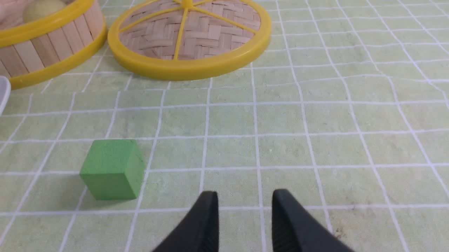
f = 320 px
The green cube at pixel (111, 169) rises 3.5 centimeters from the work surface.
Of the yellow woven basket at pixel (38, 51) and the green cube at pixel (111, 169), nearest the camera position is the green cube.
